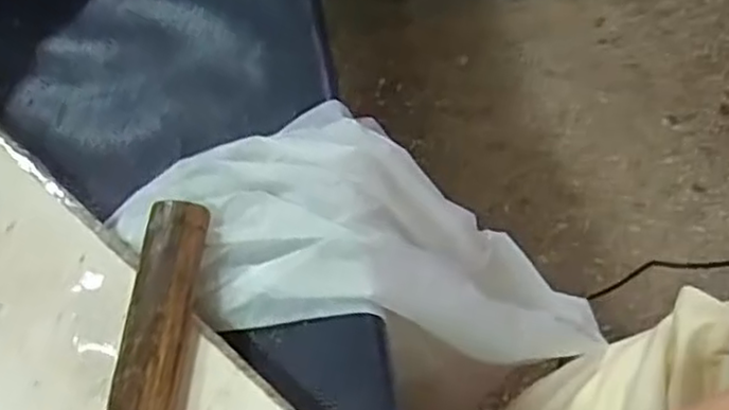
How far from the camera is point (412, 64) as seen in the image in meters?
1.34

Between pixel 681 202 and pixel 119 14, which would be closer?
pixel 119 14

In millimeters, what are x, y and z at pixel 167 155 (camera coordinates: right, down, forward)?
(-96, -24, 368)

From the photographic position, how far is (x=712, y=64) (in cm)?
127.2

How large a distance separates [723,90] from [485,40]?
1.299ft

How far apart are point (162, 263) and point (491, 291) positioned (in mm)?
221

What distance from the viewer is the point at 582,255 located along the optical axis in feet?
3.63

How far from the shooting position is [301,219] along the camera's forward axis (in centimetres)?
32.6

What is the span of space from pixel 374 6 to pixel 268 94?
1.13 meters

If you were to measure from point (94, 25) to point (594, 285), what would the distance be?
86.1 centimetres

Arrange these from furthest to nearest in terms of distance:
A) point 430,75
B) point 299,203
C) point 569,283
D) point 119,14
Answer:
1. point 430,75
2. point 569,283
3. point 119,14
4. point 299,203

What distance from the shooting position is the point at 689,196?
1.16 metres

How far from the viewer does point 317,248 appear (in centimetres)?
32.2

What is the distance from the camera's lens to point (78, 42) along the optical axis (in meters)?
0.41

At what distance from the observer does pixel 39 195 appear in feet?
1.10

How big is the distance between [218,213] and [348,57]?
1006 millimetres

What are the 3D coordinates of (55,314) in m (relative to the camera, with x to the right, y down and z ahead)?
(-0.127, 0.045, 0.307)

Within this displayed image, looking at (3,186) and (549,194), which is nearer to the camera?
(3,186)

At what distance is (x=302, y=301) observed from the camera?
314 mm

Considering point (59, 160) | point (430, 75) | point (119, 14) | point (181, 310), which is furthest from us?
point (430, 75)

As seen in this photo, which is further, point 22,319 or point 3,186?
point 3,186

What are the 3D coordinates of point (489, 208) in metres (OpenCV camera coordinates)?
(0.188, 0.005, 1.141)

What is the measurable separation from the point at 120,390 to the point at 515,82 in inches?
43.61
